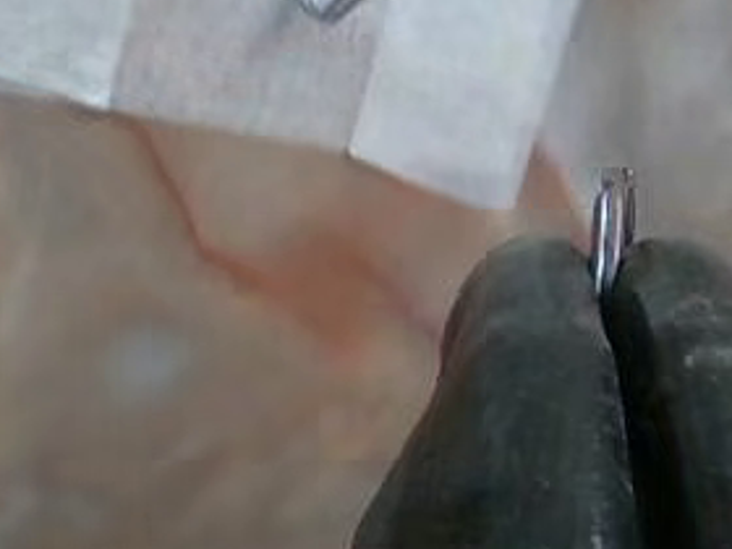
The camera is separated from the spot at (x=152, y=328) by 6 inches.
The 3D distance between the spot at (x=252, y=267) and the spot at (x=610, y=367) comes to 4 inches.
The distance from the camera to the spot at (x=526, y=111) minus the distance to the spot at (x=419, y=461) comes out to 4 inches.
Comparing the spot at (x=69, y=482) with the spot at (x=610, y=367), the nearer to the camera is the spot at (x=610, y=367).
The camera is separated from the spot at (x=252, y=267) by 6 inches.
